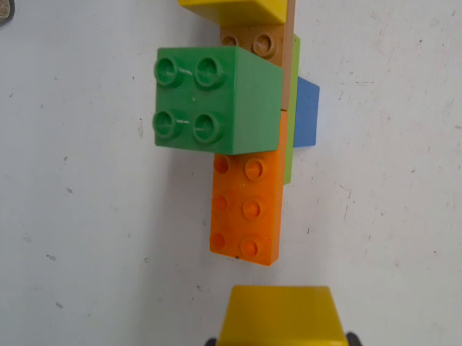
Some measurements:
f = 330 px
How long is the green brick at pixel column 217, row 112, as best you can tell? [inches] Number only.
1.7
